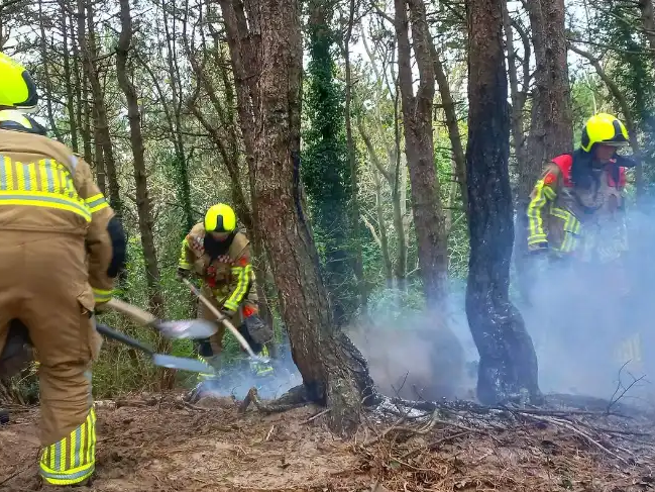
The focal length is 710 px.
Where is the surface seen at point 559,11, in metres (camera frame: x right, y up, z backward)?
(2.80, 2.86, -9.16)

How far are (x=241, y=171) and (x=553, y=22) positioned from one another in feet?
22.0

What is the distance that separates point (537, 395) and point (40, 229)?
3.39m

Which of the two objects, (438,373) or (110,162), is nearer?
(438,373)

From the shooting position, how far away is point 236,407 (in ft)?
15.7

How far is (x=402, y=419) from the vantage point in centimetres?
414

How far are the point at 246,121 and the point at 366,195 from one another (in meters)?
23.4

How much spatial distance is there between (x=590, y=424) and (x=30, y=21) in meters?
13.8

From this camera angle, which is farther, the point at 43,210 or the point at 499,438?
the point at 499,438

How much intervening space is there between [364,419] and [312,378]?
17.7 inches

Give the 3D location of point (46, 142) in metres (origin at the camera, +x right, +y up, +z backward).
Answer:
(-1.29, 0.48, -3.16)

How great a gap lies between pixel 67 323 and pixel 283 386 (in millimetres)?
5298

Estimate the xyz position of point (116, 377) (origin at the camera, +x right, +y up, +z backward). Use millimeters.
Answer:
(-2489, -1550, -8111)

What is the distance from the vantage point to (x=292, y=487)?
10.7 ft

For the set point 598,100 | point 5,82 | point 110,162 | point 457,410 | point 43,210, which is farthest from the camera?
point 598,100

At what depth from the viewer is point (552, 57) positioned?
8768 millimetres

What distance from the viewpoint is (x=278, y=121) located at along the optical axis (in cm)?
423

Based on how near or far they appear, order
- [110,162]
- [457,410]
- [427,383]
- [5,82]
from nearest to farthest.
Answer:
[5,82]
[457,410]
[427,383]
[110,162]

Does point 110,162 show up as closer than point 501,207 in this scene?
No

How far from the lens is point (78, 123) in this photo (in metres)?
14.5

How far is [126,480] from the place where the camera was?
332cm

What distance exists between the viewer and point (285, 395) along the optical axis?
4.61 metres

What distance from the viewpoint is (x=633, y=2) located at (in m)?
15.1
